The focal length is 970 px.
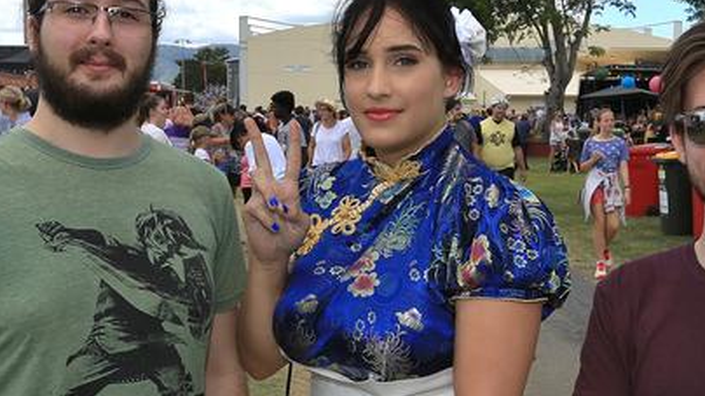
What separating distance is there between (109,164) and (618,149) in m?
8.92

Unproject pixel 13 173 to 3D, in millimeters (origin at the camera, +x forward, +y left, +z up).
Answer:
(1767, 608, 43)

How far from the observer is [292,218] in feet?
6.59

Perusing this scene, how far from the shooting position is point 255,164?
6.95ft

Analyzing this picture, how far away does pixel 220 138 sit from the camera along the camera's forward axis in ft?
44.7

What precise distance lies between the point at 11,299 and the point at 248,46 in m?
64.0

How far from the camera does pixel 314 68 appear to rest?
63272mm

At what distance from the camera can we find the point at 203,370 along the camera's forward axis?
77.1 inches

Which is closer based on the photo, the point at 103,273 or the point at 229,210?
the point at 103,273

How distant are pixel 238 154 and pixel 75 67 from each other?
11.5 metres

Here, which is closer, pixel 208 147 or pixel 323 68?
pixel 208 147

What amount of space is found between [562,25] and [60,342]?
29.8 meters

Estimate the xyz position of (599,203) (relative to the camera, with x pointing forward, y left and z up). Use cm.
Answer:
(1000, -255, -5)

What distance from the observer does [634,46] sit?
6802cm

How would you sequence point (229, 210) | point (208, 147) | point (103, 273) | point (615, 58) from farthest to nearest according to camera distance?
1. point (615, 58)
2. point (208, 147)
3. point (229, 210)
4. point (103, 273)

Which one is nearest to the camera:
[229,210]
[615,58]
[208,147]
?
[229,210]

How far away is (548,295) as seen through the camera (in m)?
1.85

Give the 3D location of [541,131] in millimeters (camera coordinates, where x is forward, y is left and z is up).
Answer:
(38377, -7490, 2621)

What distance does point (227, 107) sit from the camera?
654 inches

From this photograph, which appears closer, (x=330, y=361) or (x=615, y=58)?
(x=330, y=361)

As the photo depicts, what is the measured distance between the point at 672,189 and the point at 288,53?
5248cm

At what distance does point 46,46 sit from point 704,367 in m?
1.34

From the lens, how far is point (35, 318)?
1693 mm
